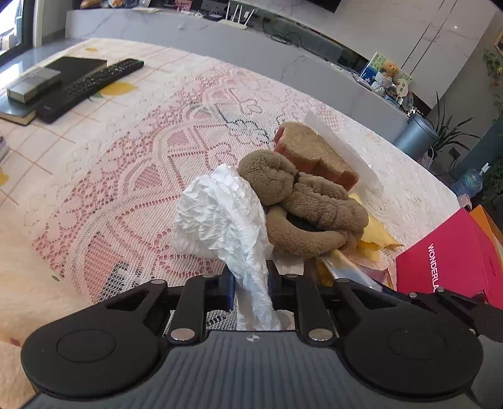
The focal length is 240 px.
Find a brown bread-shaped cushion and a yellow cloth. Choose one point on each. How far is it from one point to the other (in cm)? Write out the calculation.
Brown bread-shaped cushion: pixel (311, 151), depth: about 27.7 cm
Yellow cloth: pixel (377, 239), depth: about 26.0 cm
Gap across the image: about 13.6 cm
Depth gap = 27.7 - 26.0 = 1.7 cm
Distance = sqrt(gap across the image^2 + depth gap^2) = sqrt(13.6^2 + 1.7^2) = 13.7 cm
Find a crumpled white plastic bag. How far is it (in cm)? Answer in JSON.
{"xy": [220, 217], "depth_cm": 12.7}
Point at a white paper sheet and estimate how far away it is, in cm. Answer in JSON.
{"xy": [339, 148], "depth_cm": 30.1}
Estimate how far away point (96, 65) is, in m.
0.285
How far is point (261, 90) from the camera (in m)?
0.412
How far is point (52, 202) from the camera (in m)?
0.156
